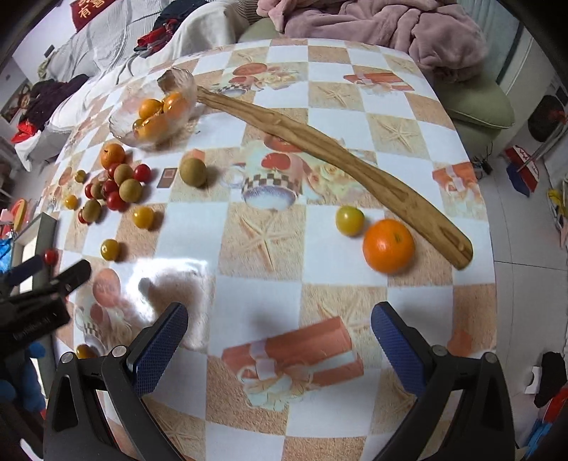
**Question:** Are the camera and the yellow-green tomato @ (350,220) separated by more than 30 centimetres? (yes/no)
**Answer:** No

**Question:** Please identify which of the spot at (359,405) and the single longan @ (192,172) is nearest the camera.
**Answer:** spot at (359,405)

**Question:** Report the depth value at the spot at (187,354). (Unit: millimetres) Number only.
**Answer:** 147

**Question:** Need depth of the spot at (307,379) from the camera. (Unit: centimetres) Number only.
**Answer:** 13.4

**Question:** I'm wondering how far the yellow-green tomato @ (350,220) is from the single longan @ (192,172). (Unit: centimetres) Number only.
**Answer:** 13.7

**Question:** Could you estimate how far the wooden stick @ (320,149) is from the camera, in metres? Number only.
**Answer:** 0.180

